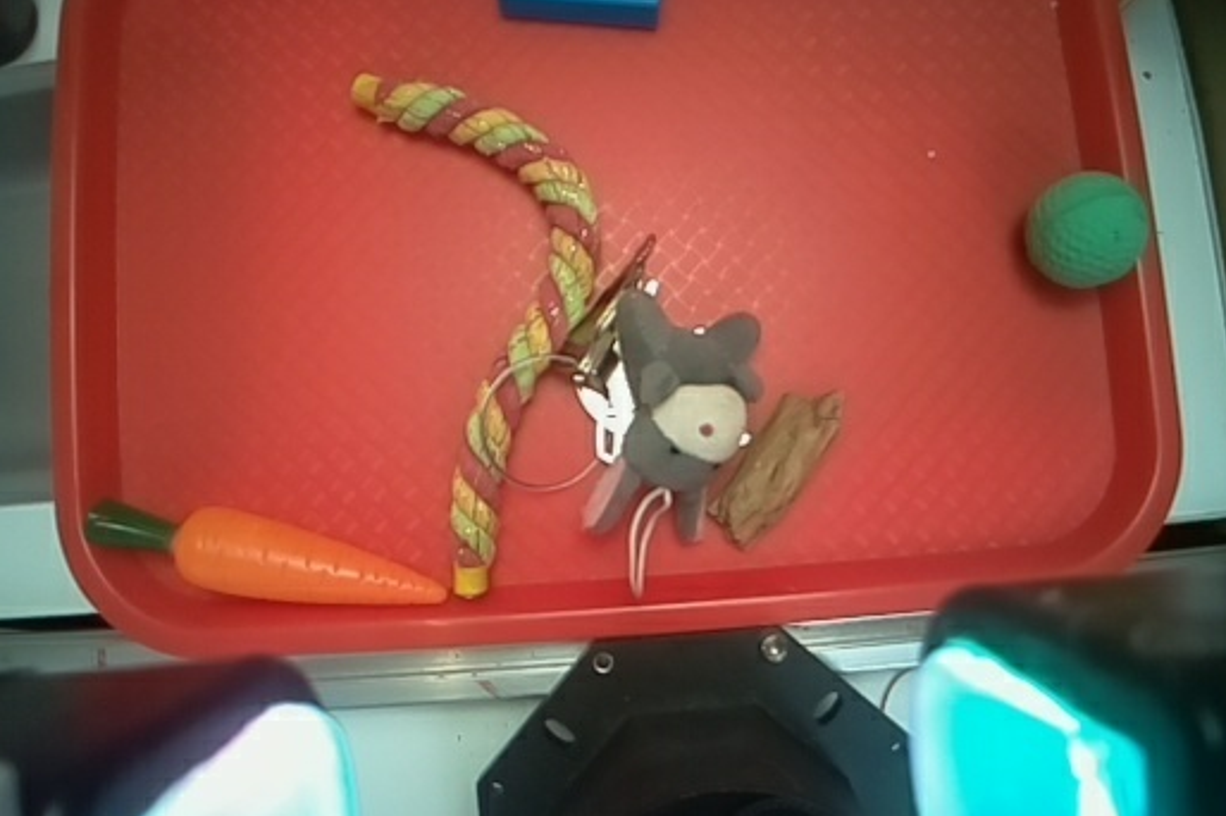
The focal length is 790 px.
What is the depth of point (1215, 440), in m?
0.32
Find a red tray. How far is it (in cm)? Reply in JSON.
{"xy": [919, 82], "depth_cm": 31.3}
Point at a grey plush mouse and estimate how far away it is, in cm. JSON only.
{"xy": [676, 413], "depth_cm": 27.4}
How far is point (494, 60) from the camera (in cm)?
31.0
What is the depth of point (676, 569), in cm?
29.7
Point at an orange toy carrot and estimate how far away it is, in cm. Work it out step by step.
Position in the image: (301, 554)
Endpoints: (88, 526), (444, 591)
Apparent size = sqrt((444 - 88)^2 + (591 - 526)^2) = 362 px
Physical size: about 13.5 cm
Depth = focal length * physical size / apparent size = 790 * 13.5 / 362 = 29.5 cm
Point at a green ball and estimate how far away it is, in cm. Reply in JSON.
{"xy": [1086, 232], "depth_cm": 28.3}
